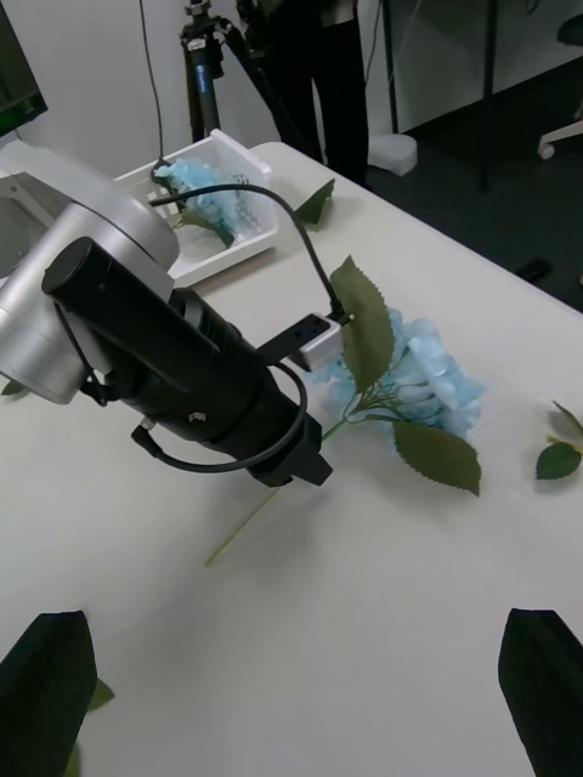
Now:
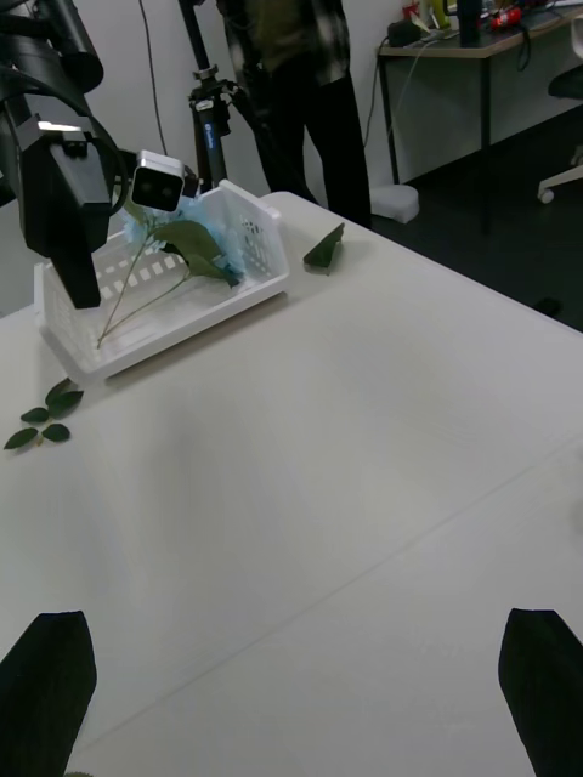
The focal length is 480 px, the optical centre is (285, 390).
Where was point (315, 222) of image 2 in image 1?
[306, 177]
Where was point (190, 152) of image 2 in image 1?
[182, 96]
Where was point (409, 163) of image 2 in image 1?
[410, 111]
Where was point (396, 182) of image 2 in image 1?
[395, 131]
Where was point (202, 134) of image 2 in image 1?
[194, 76]
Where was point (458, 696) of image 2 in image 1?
[410, 615]
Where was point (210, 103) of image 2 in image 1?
[203, 42]
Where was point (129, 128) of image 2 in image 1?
[117, 64]
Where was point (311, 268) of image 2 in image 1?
[300, 224]
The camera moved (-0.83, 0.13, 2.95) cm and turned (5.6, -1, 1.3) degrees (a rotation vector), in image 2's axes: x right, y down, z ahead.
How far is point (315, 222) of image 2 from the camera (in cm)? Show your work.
Match in image 1: (306, 177)
Lens distortion: small
Without the rotation = (306, 177) rotated by (-5.6, 1, -1.3) degrees = (309, 230)
Parallax in y = 230 - 222 = 8 px, too small to triangulate
Depth by eye ~ 90.2 cm
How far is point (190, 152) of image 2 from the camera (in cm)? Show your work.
Match in image 1: (182, 96)
Lens distortion: small
Without the rotation = (182, 96) rotated by (-5.6, 1, -1.3) degrees = (190, 160)
Parallax in y = 160 - 152 = 8 px, too small to triangulate
Depth by eye ~ 214.6 cm
